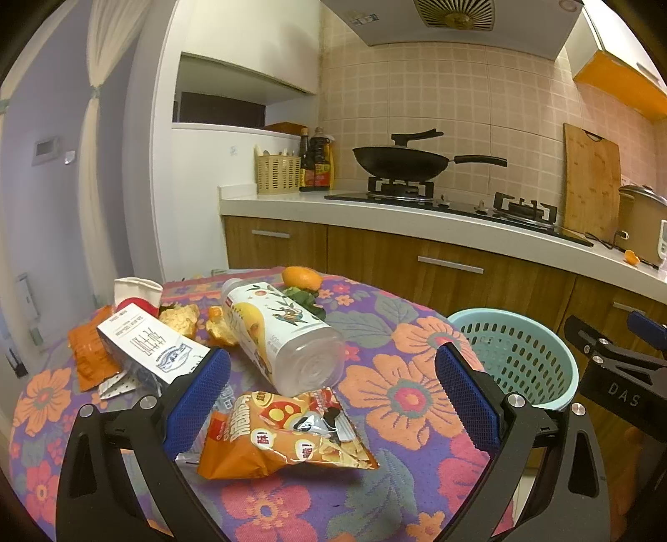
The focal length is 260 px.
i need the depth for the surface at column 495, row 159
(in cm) 59 centimetres.
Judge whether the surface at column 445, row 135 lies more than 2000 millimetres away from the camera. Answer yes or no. no
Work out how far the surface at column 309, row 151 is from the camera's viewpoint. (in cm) Roughly 99 centimetres from the viewpoint.
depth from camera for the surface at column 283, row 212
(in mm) The surface at column 283, row 212 sits about 650 millimetres away.
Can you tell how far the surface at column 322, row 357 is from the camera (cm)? Roughly 20 centimetres.
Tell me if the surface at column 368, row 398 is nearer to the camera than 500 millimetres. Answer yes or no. yes
